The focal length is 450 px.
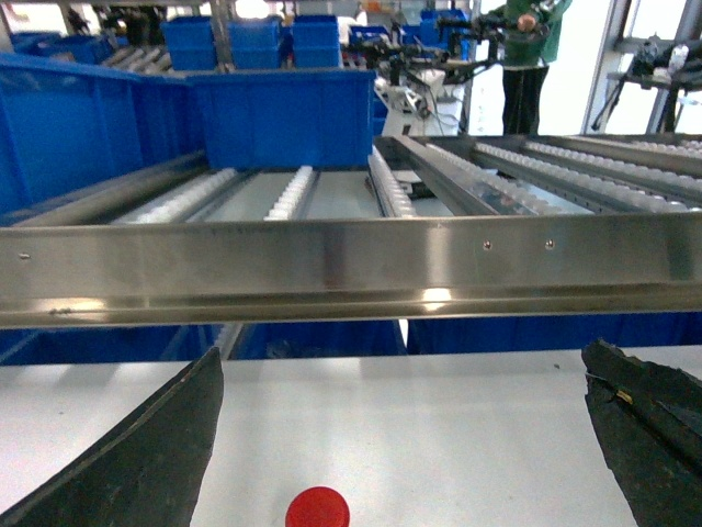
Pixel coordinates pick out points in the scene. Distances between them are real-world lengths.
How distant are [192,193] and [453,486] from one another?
509 millimetres

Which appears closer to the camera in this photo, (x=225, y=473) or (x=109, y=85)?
(x=225, y=473)

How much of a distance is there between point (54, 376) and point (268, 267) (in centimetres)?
28.0

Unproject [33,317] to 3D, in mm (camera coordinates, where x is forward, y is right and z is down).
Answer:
(401, -296, 40)

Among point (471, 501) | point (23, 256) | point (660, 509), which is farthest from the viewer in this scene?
point (23, 256)

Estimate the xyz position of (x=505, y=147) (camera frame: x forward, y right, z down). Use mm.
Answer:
(1287, 417, -366)

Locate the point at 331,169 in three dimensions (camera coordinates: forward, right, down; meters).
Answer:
(0.875, -0.058, -0.205)

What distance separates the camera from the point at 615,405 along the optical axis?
3.49 inches

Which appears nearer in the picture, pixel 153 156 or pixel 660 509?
pixel 660 509

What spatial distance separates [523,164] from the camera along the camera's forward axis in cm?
92.3

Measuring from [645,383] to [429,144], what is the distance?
48.73 inches

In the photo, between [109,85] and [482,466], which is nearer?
[482,466]

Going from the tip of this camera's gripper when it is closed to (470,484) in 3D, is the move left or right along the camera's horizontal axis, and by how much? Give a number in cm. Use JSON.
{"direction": "right", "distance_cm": 7.7}

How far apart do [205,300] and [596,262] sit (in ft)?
1.127

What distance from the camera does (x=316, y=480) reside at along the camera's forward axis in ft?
1.153

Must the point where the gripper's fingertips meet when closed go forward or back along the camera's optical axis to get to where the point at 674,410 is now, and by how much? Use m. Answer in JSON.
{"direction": "back", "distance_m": 0.023}

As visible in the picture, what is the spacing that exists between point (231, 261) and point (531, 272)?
0.848 feet

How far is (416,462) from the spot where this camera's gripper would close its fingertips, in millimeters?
300

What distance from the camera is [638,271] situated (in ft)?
1.297

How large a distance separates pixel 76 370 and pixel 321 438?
28.4cm

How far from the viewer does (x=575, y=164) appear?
0.986m

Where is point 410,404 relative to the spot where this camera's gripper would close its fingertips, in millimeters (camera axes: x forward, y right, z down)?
(318, 38, 100)

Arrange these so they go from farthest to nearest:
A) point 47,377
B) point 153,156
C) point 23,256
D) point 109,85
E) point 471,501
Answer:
1. point 153,156
2. point 109,85
3. point 47,377
4. point 23,256
5. point 471,501

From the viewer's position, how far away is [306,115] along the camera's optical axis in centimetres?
80.6

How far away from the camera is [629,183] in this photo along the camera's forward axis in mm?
816

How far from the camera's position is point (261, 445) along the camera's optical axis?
0.380m

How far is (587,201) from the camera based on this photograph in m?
0.691
